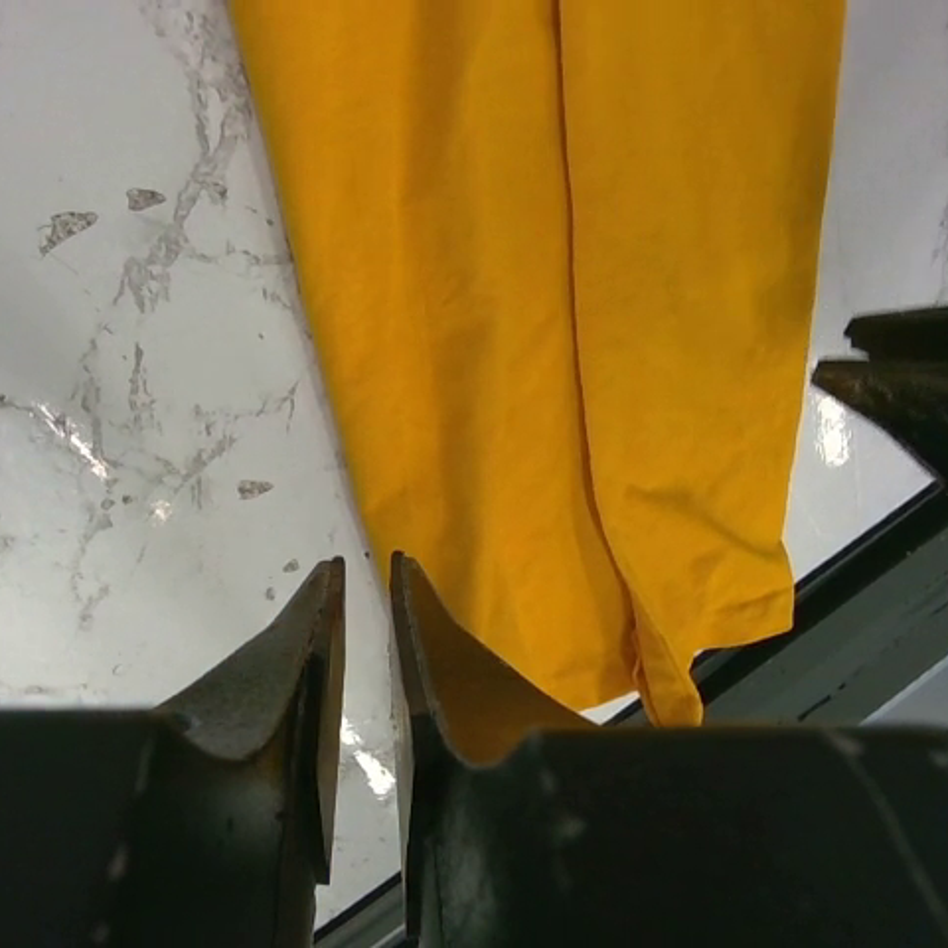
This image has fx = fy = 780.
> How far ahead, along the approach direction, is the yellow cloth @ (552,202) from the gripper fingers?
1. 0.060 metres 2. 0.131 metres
2.
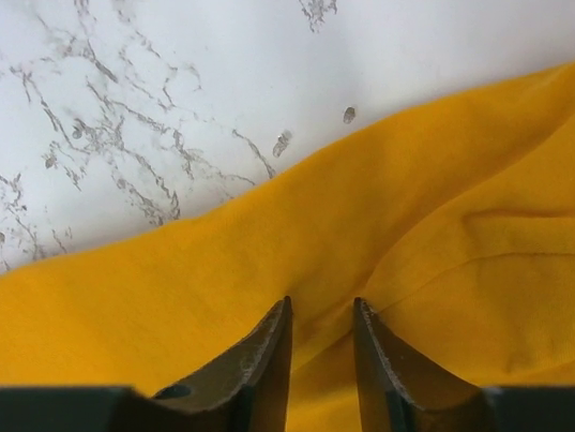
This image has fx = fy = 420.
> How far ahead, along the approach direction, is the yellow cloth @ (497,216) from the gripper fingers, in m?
0.018 metres
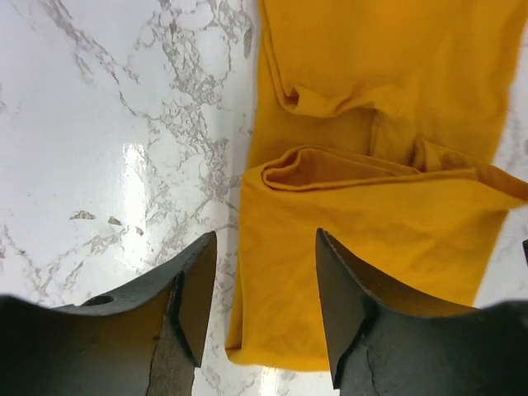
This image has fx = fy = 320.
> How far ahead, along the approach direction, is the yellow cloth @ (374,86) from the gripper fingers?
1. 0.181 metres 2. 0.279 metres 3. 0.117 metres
3.
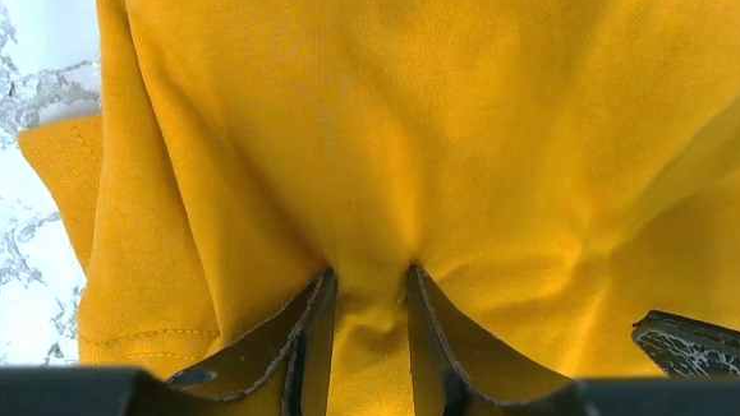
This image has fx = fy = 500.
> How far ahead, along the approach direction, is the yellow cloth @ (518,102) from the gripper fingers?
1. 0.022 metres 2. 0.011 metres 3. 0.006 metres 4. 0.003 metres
1.
